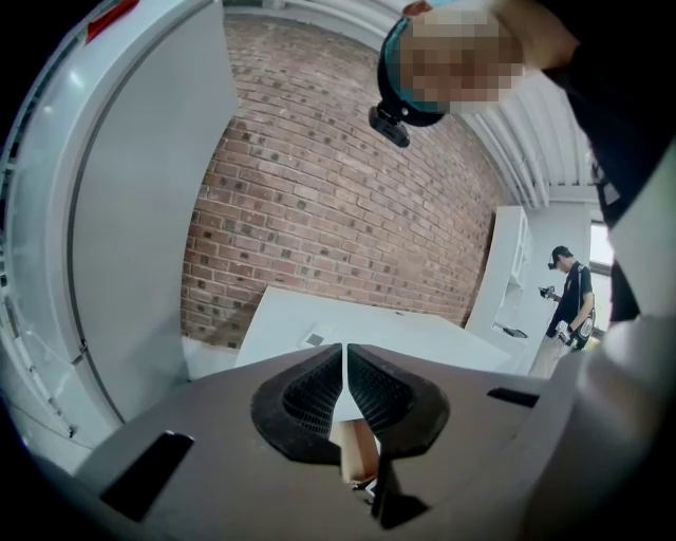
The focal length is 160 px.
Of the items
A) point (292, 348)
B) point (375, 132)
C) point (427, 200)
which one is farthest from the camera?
point (427, 200)

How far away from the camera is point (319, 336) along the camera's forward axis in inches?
15.49

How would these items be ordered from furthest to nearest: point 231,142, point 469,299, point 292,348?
1. point 469,299
2. point 231,142
3. point 292,348

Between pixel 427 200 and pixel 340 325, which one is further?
pixel 427 200

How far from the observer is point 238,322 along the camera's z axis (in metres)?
0.673

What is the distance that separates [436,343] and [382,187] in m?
0.794

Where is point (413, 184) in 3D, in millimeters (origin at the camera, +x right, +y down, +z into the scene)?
(430, -501, 834)

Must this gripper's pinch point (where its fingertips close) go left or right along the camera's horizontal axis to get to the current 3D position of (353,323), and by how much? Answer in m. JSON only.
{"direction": "right", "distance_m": 0.039}

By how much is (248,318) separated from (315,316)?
38.4 cm

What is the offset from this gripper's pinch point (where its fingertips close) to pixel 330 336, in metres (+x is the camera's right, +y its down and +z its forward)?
(-0.039, 0.143, 0.331)

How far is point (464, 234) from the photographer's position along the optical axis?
42.34 inches

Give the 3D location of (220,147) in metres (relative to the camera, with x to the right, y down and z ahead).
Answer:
(-0.525, -0.530, 0.493)

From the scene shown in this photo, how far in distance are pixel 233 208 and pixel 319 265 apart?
45.9 cm

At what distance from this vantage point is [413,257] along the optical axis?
930mm

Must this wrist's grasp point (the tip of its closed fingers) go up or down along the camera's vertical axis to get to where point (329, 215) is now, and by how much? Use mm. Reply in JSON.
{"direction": "up", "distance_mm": 304}

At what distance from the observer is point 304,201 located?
670 mm

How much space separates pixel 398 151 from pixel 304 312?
38.09 inches

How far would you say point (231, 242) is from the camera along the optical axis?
23.75 inches

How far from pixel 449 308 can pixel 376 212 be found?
103.4 cm

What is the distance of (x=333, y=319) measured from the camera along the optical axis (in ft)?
1.864

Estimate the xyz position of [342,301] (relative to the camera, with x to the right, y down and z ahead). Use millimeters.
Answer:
(10, 171, 820)

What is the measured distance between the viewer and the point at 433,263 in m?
1.004

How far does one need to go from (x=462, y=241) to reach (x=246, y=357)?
4.778 ft

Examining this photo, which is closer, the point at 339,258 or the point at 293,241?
the point at 293,241

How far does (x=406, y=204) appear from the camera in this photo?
842mm

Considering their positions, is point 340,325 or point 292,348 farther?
point 340,325

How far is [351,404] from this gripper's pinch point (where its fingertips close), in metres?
0.221
